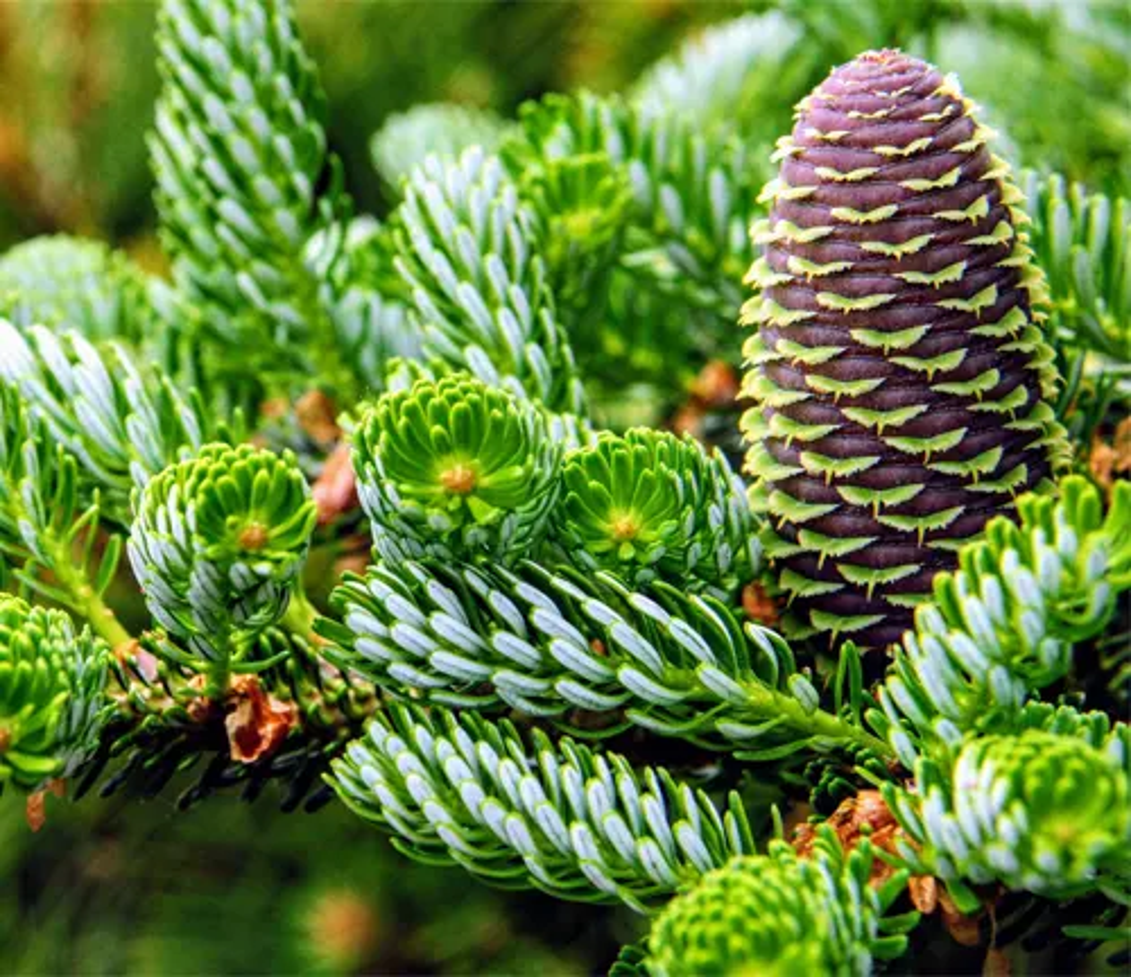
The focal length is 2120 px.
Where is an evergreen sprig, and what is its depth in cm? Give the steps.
Pixel: (586, 654)
Endpoints: (333, 600), (885, 749)
Size in pixels = √((885 - 333)² + (749 - 600)²) = 572 px
Real size ≈ 5.9 cm
Distance = focal length · real size / size in pixels = 2120 · 5.9 / 572 = 21.9 cm
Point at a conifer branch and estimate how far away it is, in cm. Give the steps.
Pixel: (534, 810)
Endpoints: (340, 761), (747, 851)
Size in pixels = √((747 - 340)² + (851 - 761)²) = 417 px
Real size ≈ 4.2 cm
Distance = focal length · real size / size in pixels = 2120 · 4.2 / 417 = 21.4 cm
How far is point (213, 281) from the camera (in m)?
0.285
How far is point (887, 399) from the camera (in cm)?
22.8
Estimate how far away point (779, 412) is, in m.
0.234
